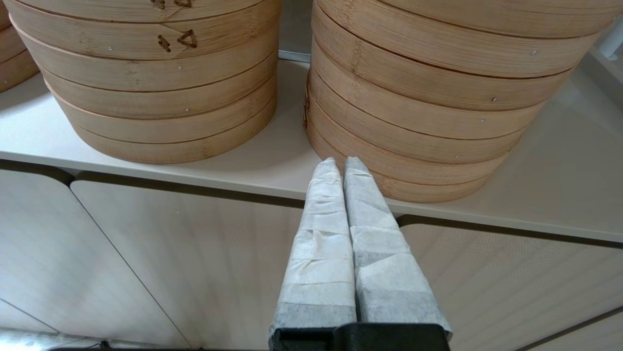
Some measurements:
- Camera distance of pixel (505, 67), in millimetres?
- Maybe 211 millimetres.
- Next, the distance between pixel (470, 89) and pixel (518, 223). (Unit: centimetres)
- About 17.4 centimetres, straight-line.
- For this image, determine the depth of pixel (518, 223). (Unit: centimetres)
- It's about 31.8 centimetres away.
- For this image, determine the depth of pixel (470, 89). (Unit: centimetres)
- Looks like 22.5 centimetres.
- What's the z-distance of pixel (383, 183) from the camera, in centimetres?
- 30.9 centimetres.
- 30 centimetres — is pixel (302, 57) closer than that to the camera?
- No.
